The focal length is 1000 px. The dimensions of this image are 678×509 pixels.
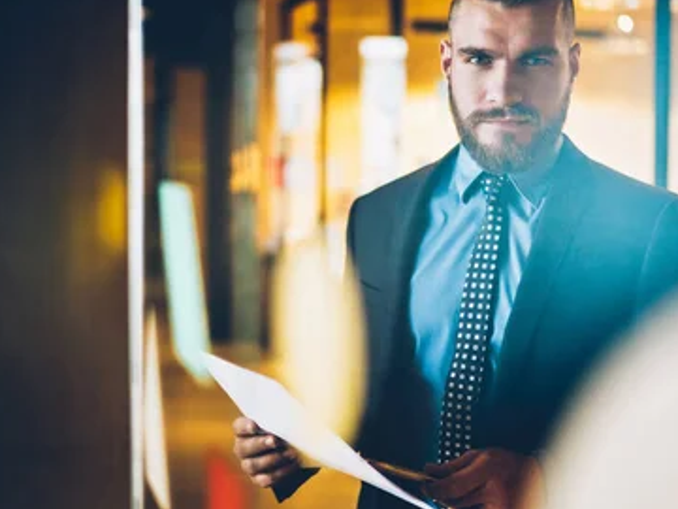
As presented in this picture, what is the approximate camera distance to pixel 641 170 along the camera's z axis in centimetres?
272

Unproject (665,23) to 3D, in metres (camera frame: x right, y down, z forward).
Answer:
(1.04, -0.73, 3.15)

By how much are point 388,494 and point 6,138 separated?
2249mm

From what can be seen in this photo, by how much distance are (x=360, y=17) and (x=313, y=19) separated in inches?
12.5

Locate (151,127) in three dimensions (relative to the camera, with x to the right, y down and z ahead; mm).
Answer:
(-946, -642, 5079)

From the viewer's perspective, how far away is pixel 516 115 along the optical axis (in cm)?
150

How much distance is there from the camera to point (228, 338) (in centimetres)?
521

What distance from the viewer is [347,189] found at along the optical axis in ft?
13.1

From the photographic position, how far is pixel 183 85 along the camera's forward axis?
5.22 m

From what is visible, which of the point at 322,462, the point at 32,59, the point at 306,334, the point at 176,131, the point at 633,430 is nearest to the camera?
the point at 322,462

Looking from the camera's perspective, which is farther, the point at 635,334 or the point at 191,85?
the point at 191,85

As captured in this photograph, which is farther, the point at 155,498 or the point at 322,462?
the point at 155,498

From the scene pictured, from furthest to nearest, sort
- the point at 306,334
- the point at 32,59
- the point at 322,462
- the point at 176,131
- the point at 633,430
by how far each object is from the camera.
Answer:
the point at 176,131, the point at 306,334, the point at 32,59, the point at 633,430, the point at 322,462

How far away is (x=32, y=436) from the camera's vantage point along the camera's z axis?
3.36 metres

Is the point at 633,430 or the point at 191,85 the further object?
the point at 191,85

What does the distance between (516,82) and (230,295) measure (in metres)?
3.77

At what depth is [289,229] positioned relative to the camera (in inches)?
162

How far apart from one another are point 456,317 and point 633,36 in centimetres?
180

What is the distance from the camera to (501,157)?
152 centimetres

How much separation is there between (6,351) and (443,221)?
2177 millimetres

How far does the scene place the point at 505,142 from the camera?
151 centimetres

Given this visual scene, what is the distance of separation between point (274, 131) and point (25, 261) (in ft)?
4.86

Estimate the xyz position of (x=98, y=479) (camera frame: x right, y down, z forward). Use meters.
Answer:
(-0.81, 0.76, 3.44)
